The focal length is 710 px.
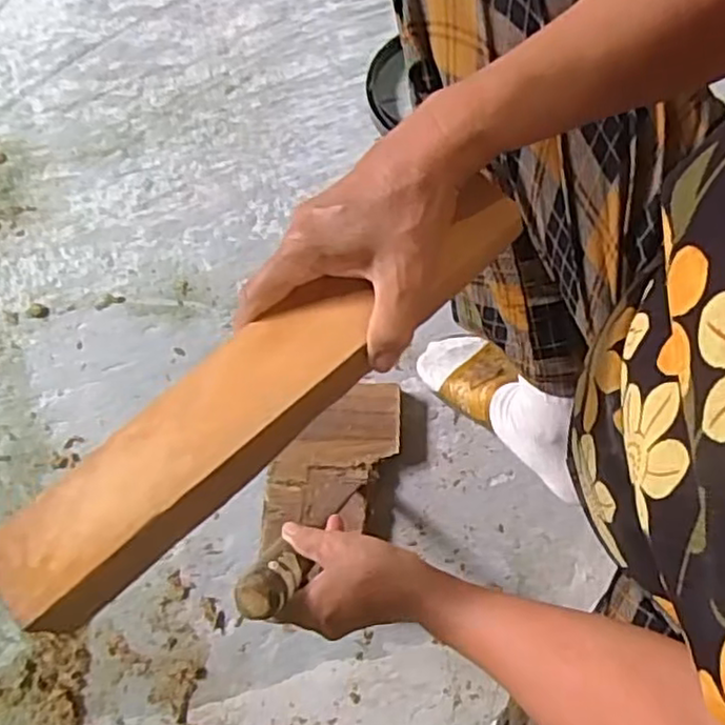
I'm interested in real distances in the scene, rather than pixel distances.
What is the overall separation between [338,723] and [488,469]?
0.875 feet

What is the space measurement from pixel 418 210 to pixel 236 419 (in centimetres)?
13.3

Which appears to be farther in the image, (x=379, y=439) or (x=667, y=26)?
(x=379, y=439)

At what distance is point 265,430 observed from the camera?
1.163 feet

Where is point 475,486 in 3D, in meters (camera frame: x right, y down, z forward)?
(0.110, 0.121, 0.673)

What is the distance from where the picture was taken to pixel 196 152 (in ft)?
2.735

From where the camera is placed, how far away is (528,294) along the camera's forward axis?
0.523 meters

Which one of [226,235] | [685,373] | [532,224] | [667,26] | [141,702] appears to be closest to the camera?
[685,373]

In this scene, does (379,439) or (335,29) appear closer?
(379,439)

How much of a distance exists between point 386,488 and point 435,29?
0.395 metres

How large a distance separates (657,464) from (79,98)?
79.6 centimetres

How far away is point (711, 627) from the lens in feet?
0.717

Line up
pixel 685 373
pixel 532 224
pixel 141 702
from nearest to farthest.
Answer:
pixel 685 373 < pixel 532 224 < pixel 141 702

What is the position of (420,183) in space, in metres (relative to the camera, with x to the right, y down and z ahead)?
(0.028, -0.082, 0.337)

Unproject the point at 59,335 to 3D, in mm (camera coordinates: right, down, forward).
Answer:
(-303, -25, 768)

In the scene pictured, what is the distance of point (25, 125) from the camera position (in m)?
0.858

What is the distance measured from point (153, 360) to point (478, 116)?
509 mm

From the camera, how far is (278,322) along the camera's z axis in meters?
0.371

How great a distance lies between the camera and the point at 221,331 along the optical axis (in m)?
0.759

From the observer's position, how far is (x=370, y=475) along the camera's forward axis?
66.9 cm

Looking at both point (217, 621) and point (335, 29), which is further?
point (335, 29)

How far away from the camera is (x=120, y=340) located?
30.05 inches

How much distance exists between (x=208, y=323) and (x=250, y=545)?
0.234 meters
